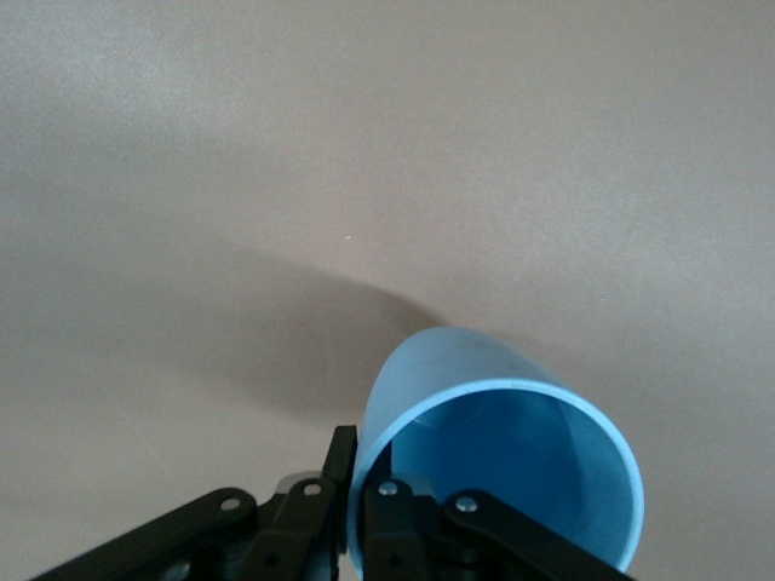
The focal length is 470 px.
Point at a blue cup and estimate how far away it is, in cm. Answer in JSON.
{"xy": [472, 416], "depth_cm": 22.6}
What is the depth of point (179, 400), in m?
0.238
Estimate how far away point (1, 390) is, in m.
0.235
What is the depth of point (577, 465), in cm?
15.6
